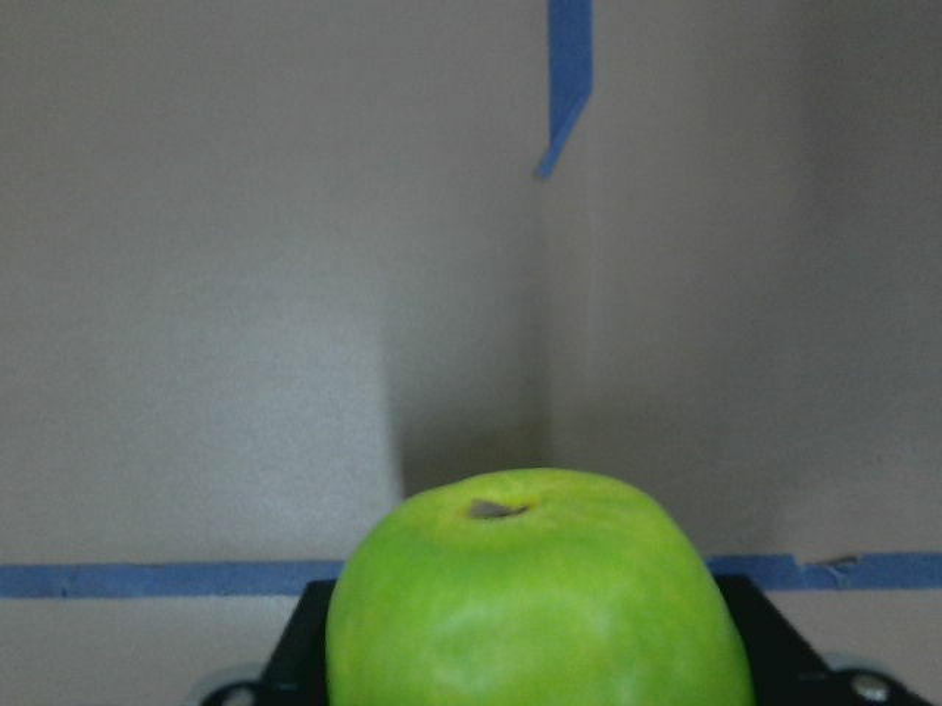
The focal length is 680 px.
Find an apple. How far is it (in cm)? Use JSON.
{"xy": [527, 587], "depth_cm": 10.8}
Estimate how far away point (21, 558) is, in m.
0.19
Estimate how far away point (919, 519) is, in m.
0.17
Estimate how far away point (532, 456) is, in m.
0.17
